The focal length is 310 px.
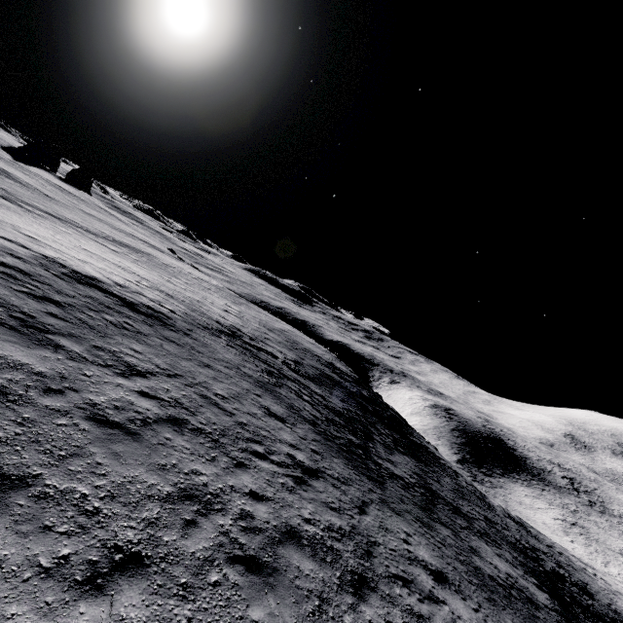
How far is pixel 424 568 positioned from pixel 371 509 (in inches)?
91.9

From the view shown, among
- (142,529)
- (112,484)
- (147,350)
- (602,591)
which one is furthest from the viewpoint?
(602,591)

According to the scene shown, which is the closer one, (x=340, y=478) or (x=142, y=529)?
(x=142, y=529)

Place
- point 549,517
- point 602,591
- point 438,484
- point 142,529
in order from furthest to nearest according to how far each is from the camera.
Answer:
point 549,517
point 602,591
point 438,484
point 142,529

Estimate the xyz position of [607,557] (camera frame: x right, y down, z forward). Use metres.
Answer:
(49.30, 40.88, 51.81)

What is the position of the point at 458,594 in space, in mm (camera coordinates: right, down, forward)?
(5008, 9603, 10578)

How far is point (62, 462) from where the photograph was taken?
5.41m

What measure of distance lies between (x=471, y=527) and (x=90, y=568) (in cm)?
2159

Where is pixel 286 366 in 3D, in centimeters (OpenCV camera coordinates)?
(-176, 389, 2205)

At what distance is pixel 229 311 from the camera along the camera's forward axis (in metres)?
27.5

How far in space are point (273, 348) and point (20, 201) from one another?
2294 cm

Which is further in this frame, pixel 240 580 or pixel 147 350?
pixel 147 350

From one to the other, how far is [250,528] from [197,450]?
7.69 feet

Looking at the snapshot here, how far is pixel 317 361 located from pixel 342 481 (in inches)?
708

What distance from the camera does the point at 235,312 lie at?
28.2 meters

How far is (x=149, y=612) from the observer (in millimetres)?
4258

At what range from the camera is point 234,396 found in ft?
40.8

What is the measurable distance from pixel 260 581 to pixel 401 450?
1937cm

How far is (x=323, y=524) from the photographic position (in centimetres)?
880

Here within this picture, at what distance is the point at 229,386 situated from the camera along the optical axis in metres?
13.0

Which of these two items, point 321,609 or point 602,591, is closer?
point 321,609

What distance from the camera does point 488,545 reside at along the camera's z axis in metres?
18.0

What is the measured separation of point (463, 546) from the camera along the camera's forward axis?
15.1m
